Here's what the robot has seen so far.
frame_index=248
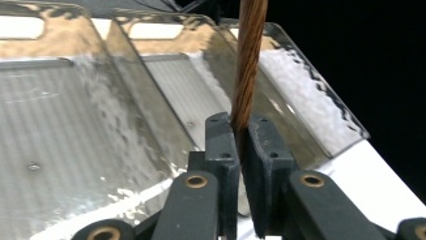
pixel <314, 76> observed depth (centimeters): 50.0
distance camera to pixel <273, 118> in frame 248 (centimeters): 38.1
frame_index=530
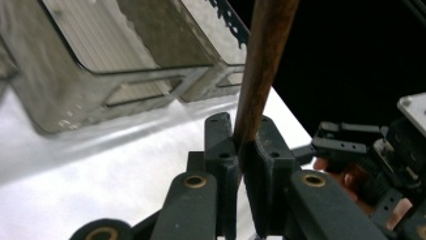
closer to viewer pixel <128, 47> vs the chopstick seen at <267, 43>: chopstick seen at <267, 43>
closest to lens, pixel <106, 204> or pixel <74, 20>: pixel <106, 204>
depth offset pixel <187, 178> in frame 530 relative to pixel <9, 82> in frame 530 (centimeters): -6.0
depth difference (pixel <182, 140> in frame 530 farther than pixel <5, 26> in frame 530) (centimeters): 11.6
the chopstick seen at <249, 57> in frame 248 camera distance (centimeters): 8.5
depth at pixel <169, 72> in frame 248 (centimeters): 41.8
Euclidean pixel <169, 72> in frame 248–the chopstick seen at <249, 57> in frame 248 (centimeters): 34.6
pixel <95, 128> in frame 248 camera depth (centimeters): 30.1
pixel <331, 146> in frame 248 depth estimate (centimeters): 49.0
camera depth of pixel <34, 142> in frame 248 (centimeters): 26.1
